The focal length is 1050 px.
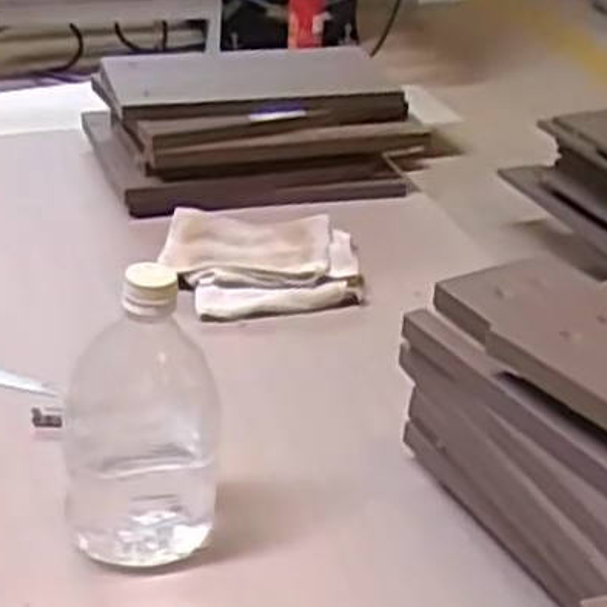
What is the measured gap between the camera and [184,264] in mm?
1020

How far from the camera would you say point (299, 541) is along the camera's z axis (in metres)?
0.691

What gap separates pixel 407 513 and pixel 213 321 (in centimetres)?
29.4

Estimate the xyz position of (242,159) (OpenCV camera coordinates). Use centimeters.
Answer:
(-6.5, -15.2, 112.8)

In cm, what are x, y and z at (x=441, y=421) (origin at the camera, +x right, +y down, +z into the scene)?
(9.4, 8.1, 72.0)

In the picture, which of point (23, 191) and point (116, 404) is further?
point (23, 191)

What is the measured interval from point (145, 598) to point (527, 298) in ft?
1.023

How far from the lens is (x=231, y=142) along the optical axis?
3.695 ft

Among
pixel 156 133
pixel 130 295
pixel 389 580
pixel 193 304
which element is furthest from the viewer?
pixel 156 133

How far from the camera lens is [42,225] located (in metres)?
1.142

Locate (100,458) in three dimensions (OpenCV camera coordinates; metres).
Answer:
(-0.129, 0.098, 0.654)

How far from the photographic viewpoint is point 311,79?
115.8 cm

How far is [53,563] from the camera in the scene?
2.134 ft

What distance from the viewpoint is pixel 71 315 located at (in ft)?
3.772

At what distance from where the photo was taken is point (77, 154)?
124.6 centimetres

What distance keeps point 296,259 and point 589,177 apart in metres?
1.983

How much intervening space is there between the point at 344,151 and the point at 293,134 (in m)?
0.059

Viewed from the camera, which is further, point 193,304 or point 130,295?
point 193,304

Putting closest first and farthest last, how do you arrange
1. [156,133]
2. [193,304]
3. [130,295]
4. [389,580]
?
[130,295]
[389,580]
[193,304]
[156,133]

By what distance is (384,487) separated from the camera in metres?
0.751

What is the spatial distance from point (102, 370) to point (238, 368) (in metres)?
0.260

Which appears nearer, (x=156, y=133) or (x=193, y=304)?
(x=193, y=304)

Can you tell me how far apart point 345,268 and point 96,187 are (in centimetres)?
33.8
